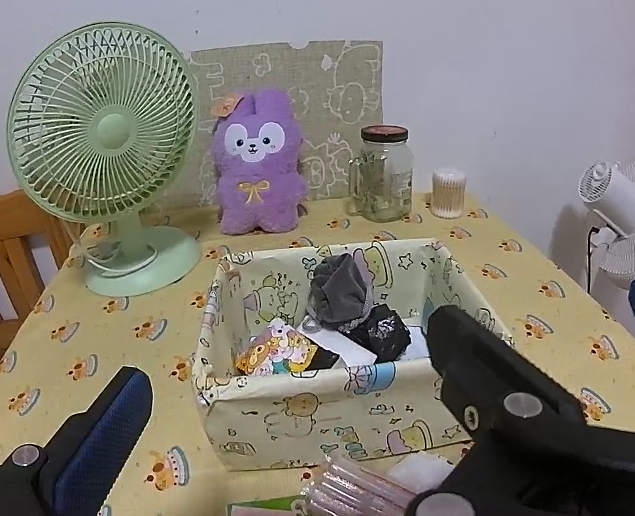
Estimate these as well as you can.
Please report the distance between the lens and the spot at pixel (53, 451). Roughly is fine.
=> 0.07 metres
need distance the spot at pixel (504, 239) to the spot at pixel (512, 367)
Roughly is fine.
=> 0.54 metres
I want to know how far the spot at pixel (125, 0) is from the camera. Roughly is fine.
=> 0.50 metres
Could you check which is nearer to the camera, the spot at pixel (504, 239) or the spot at pixel (512, 367)?
=> The spot at pixel (512, 367)
Depth of the spot at pixel (64, 414) from the viewer? Roughly is fine.
=> 0.30 metres
Give the depth of the spot at pixel (102, 418) relative to the camera. Roughly is fine.
=> 0.08 metres
